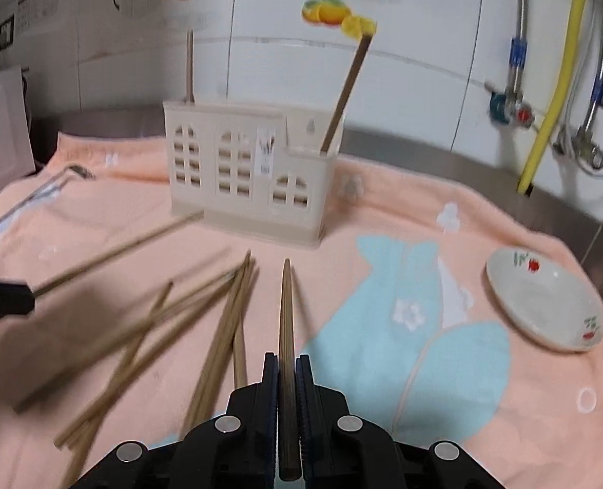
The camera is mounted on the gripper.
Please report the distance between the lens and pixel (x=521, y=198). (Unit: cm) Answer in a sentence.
Looking through the camera, pixel (x=521, y=198) is about 37.5 centimetres away.

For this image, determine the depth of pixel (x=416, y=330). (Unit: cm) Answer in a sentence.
Pixel (x=416, y=330) lies at roughly 26.4 centimetres from the camera.

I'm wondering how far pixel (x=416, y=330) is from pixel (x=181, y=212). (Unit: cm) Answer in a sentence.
Between pixel (x=181, y=212) and pixel (x=416, y=330), the distance is 29.7 centimetres.

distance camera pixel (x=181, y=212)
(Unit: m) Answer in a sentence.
The camera sees pixel (x=181, y=212) at a depth of 0.370 metres.

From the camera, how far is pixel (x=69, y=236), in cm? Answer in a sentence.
The estimated depth of pixel (x=69, y=236) from the camera is 31.1 centimetres.

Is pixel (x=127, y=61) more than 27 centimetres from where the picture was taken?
Yes.

